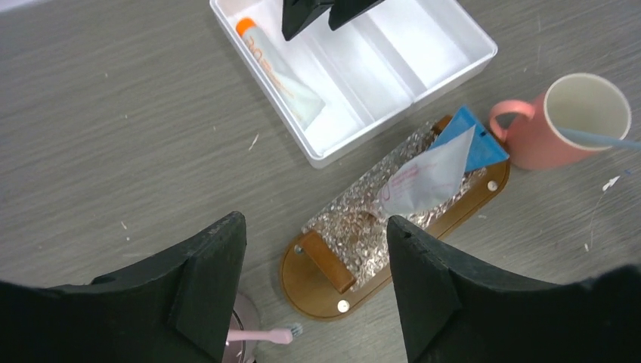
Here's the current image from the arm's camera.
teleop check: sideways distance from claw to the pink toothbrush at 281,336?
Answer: 0.025 meters to the left.
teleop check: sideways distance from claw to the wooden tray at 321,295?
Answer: 0.004 meters to the right.
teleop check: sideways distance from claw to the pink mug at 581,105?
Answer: 0.284 meters to the right.
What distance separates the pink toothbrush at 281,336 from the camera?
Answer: 0.232 meters.
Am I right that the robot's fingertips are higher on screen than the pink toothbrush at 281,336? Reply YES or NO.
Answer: YES.
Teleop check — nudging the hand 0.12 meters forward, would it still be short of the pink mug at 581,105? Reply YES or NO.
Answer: YES.
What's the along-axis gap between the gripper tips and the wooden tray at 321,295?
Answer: 0.050 meters.
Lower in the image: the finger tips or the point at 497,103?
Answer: The finger tips.
